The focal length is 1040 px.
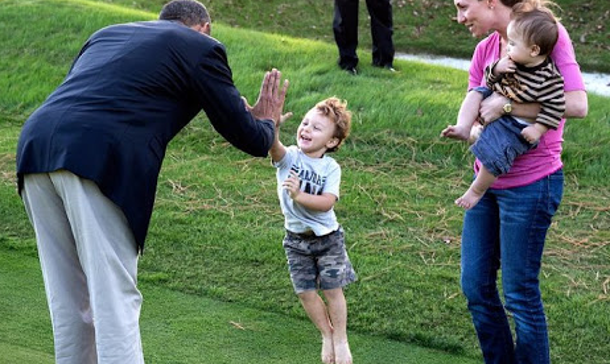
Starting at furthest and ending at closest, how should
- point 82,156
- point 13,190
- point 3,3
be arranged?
1. point 3,3
2. point 13,190
3. point 82,156

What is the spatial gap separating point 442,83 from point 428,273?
3812mm

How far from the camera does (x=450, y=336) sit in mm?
5596

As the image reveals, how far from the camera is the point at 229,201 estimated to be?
758cm

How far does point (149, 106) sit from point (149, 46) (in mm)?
231

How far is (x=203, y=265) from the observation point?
21.4 feet

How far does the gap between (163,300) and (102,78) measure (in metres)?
2.30

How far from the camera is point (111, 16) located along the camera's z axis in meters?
11.3

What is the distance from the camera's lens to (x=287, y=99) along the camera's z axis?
30.7 feet

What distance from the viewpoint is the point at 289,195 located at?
433cm

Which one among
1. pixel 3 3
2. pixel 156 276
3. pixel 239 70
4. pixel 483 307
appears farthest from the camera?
pixel 3 3

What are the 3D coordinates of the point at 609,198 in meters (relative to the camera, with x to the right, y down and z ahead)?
(2.19, 0.12, 7.60)

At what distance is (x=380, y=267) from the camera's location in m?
6.46

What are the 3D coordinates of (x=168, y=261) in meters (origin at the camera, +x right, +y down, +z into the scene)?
(-0.86, 0.50, 6.57)

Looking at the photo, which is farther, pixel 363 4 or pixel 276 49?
pixel 363 4

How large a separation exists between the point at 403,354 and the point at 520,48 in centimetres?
194

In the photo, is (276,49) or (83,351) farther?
(276,49)

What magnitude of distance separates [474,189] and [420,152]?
13.5 feet

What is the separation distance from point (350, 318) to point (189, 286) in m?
1.03

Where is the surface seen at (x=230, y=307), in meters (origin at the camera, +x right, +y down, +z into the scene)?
(-0.42, 0.72, 5.93)

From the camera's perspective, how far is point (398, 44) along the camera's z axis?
44.0 ft

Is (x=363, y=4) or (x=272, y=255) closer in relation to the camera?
(x=272, y=255)

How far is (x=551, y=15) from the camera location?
13.6ft
